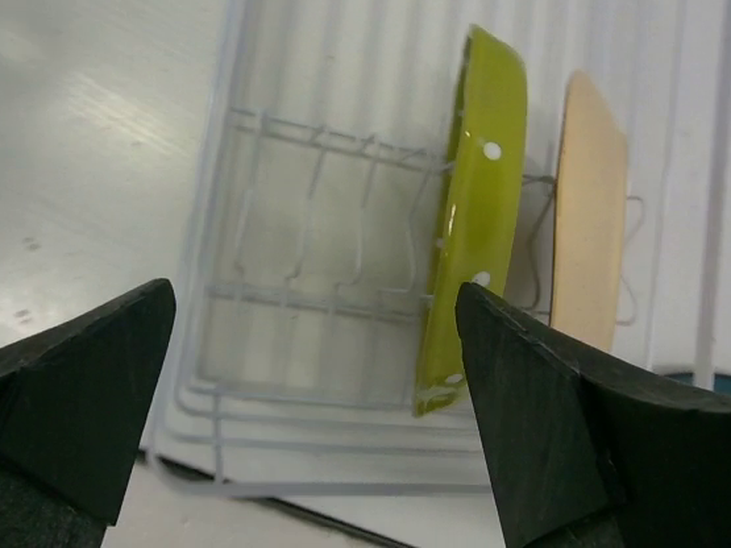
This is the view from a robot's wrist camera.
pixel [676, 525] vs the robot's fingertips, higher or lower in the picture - lower
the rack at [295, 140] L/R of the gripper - left
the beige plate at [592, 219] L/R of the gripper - right
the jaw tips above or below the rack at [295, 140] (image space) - below
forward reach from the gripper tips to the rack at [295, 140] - 0.185 meters
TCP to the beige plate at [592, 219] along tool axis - 0.075 meters
